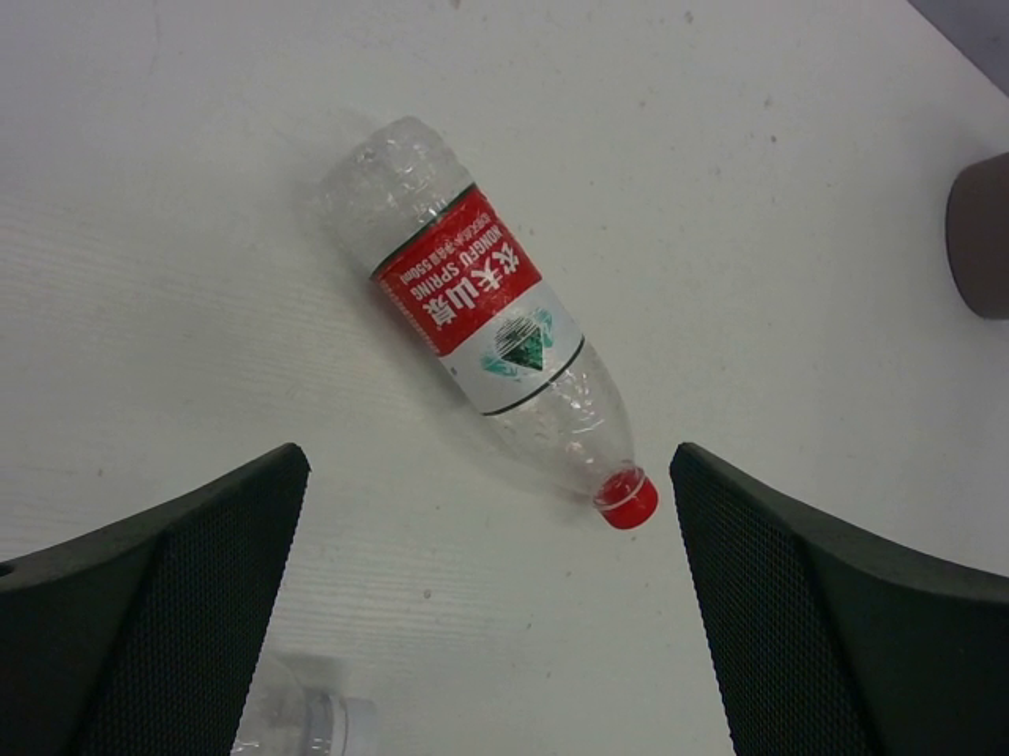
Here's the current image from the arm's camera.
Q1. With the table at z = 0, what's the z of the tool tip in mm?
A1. 156

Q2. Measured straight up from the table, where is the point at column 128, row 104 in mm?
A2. 0

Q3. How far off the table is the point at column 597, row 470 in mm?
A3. 43

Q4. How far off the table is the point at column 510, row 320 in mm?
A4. 59

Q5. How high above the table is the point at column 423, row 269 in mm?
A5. 52

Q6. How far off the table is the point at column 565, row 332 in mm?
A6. 60

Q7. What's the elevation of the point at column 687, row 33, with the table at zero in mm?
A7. 0

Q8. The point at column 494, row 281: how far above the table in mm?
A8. 61

